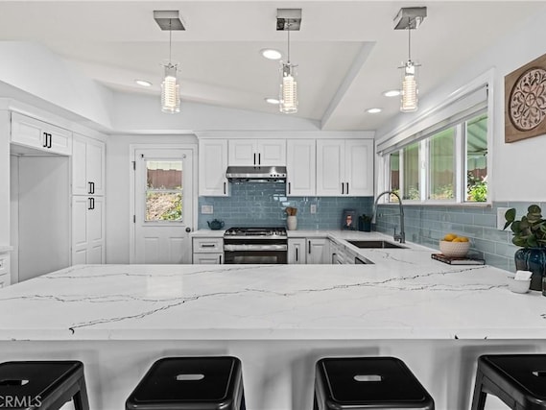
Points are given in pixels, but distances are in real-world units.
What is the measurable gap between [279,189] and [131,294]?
375 centimetres

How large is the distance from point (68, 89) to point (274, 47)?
2325 mm

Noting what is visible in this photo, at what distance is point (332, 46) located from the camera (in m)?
2.62

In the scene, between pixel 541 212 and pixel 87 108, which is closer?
pixel 541 212

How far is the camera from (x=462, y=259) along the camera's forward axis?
7.58 ft

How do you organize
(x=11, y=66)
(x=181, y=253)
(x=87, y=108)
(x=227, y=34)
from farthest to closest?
(x=181, y=253) > (x=87, y=108) > (x=11, y=66) > (x=227, y=34)

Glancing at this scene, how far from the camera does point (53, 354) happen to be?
1.40 metres

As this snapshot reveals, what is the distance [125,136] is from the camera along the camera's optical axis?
5178mm

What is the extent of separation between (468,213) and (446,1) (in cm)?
139

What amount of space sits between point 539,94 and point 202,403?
1.95m

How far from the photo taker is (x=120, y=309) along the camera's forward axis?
4.32 feet

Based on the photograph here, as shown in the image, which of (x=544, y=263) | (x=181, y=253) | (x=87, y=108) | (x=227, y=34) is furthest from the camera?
(x=181, y=253)

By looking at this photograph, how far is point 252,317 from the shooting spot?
1238 mm

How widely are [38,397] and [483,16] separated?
7.63 feet

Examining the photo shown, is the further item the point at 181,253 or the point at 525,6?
the point at 181,253

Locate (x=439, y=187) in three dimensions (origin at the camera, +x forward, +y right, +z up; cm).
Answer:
(308, 139, 14)

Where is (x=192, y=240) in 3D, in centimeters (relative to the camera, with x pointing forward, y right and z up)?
(454, -98, -43)

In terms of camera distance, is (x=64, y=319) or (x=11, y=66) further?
(x=11, y=66)

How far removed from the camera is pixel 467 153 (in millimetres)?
2663

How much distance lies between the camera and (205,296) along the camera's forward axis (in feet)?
4.89

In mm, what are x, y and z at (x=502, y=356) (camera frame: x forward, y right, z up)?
(1249, 774, -512)

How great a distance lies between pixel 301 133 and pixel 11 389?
4185 millimetres

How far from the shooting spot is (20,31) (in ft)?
6.53
